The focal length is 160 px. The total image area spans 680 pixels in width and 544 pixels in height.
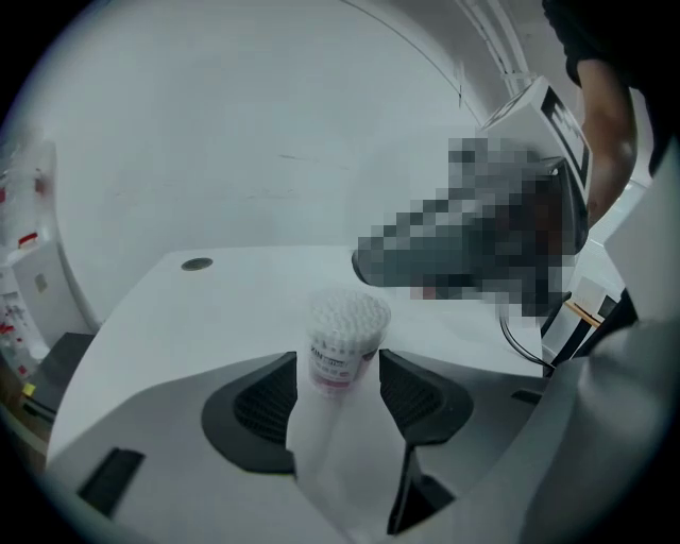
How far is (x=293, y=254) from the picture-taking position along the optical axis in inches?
16.22

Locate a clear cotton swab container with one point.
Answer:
(345, 332)

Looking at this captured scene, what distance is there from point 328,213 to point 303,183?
170 millimetres

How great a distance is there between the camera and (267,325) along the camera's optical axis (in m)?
0.18

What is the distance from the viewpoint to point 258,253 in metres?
0.38

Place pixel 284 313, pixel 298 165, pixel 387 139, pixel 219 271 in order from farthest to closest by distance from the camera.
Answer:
1. pixel 387 139
2. pixel 298 165
3. pixel 219 271
4. pixel 284 313

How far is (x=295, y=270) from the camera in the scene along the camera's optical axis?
0.33 m

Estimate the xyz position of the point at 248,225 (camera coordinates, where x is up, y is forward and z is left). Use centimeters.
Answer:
(18.3, 55.8, 35.9)

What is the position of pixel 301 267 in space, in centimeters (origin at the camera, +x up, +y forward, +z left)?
(1.3, 34.9, 8.8)

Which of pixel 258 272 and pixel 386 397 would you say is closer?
pixel 386 397

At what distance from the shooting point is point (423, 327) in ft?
0.73

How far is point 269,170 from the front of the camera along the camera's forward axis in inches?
20.13

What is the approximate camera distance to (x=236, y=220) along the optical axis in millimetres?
528

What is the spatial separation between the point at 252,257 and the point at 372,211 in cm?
65.3

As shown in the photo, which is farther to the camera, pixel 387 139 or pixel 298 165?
pixel 387 139

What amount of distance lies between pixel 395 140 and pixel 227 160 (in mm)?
798

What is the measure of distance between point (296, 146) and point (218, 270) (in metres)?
0.55

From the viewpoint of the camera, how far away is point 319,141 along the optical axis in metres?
0.54
